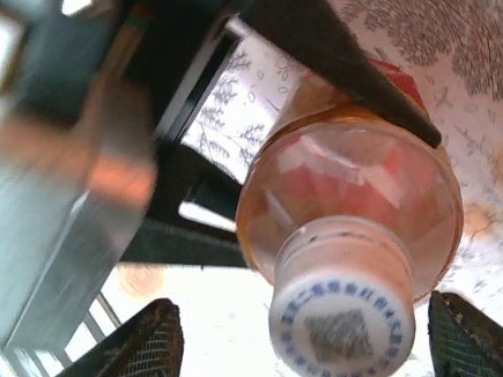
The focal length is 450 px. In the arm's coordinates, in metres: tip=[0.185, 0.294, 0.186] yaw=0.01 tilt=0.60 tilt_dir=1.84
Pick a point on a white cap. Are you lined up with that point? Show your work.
White cap: pixel (341, 318)
Going straight down, the gripper lands at: (304, 318)
Gap right in the picture ~ 0.009 m
Gap up in the picture ~ 0.002 m
Picture right, in the arm's axes = (cos(yaw), sin(yaw)) = (cos(0.01), sin(0.01)) = (1.000, 0.010)
Picture up, in the arm's axes = (-sin(yaw), cos(yaw)) = (-0.010, 1.000)
Move = gap right * picture right + gap up * picture up = 0.009 * (1.000, 0.010) + 0.002 * (-0.010, 1.000) = (0.009, 0.002) m
Goal = tip + move = (0.185, 0.294) + (0.009, 0.002) = (0.194, 0.296) m
Distance to move = sqrt(0.009**2 + 0.002**2) = 0.009 m
Lined up (within 0.02 m)? 0.009 < 0.02, so yes
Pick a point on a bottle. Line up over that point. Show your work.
Bottle: pixel (344, 264)
Going straight down, the gripper lands at: (304, 318)
Gap right in the picture ~ 0.009 m
Gap up in the picture ~ 0.013 m
Picture right, in the arm's axes = (cos(yaw), sin(yaw)) = (cos(0.01), sin(0.01)) = (1.000, 0.010)
Picture up, in the arm's axes = (-sin(yaw), cos(yaw)) = (-0.010, 1.000)
Move = gap right * picture right + gap up * picture up = 0.009 * (1.000, 0.010) + 0.013 * (-0.010, 1.000) = (0.009, 0.013) m
Goal = tip + move = (0.185, 0.294) + (0.009, 0.013) = (0.194, 0.307) m
Distance to move = sqrt(0.009**2 + 0.013**2) = 0.016 m
Lined up before moving (within 0.02 m)? 0.016 < 0.02, so yes
